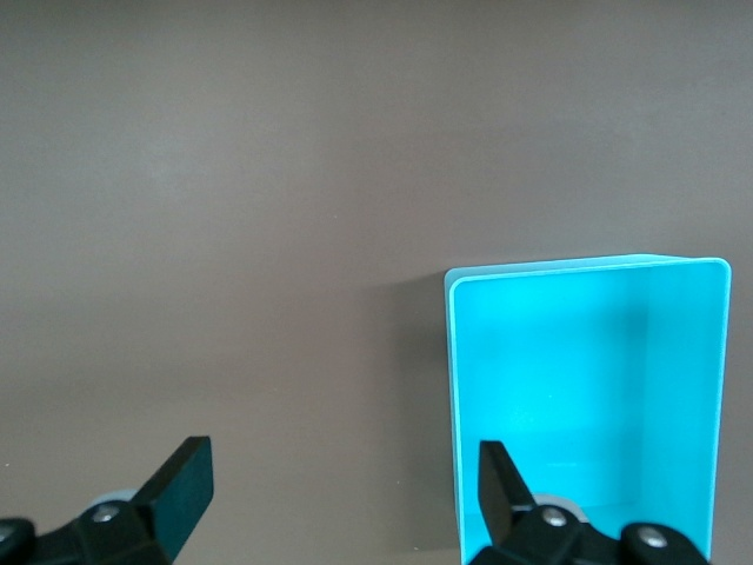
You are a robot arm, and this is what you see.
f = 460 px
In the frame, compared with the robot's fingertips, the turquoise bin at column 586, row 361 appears higher.
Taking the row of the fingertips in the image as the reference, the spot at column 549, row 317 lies above it.
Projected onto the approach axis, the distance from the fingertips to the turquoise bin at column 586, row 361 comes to 0.337 m.
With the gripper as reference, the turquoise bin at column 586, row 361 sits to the right.
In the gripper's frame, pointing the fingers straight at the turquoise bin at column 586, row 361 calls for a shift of 0.246 m to the right and 0.067 m down.
